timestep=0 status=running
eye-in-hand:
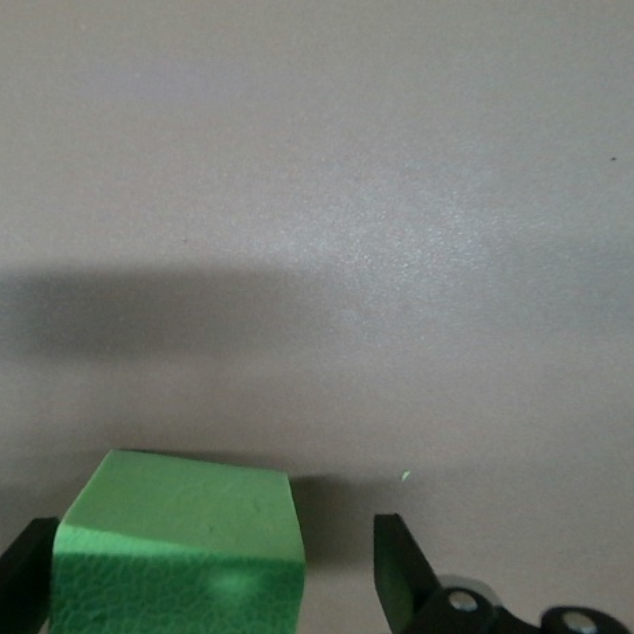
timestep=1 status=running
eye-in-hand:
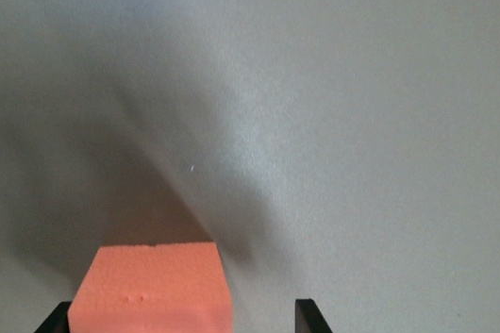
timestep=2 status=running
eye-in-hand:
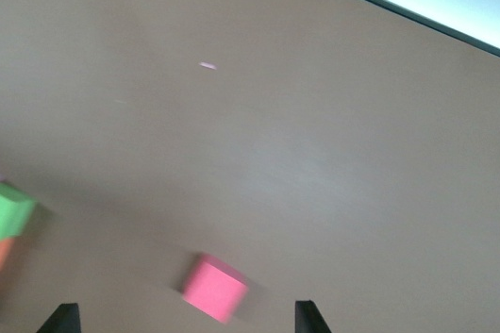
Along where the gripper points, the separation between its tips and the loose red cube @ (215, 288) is 30.9 centimeters.
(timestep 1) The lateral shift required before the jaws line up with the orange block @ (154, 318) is 1.0 centimeters to the left.
